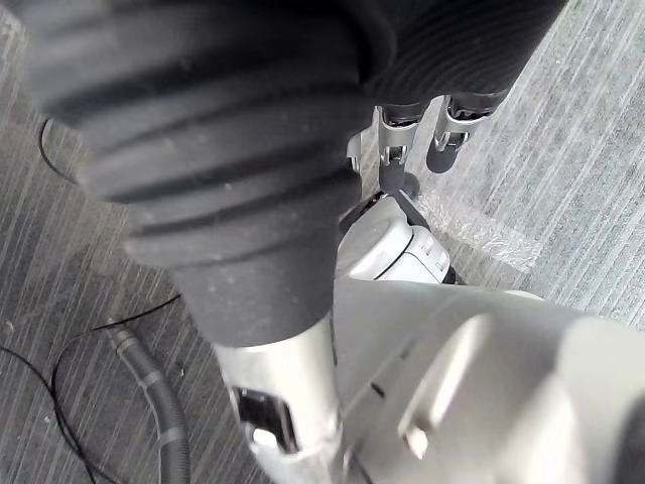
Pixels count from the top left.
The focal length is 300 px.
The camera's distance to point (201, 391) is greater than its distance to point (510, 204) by 11.1 cm.
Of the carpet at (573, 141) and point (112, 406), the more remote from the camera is point (112, 406).
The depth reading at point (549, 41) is 51.5 cm.
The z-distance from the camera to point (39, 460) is 72.3 cm.
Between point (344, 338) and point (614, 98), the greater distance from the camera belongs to point (614, 98).
